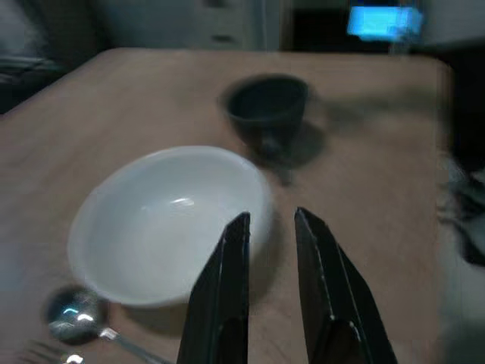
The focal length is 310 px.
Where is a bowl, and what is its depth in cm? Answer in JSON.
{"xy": [170, 220], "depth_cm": 29.5}
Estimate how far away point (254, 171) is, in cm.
28.2
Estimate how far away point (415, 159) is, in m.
0.337
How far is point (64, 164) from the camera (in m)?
0.405
